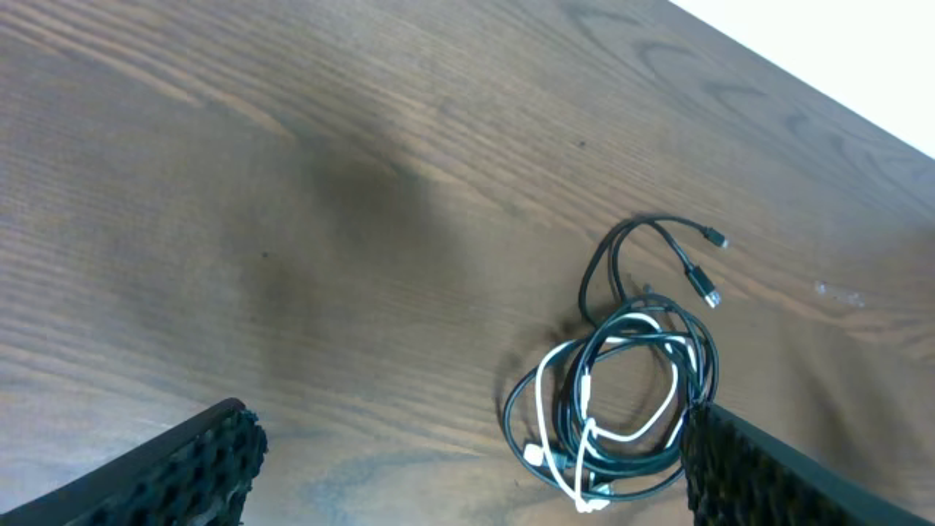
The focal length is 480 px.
what's the side-to-side gap from the fingers to the black USB plug seen at x=696, y=275 Answer: Right: 20.8 cm.
In gripper-forward terms, how far away is the black USB plug seen at x=696, y=275 from the tips? Answer: Roughly 31.9 cm.
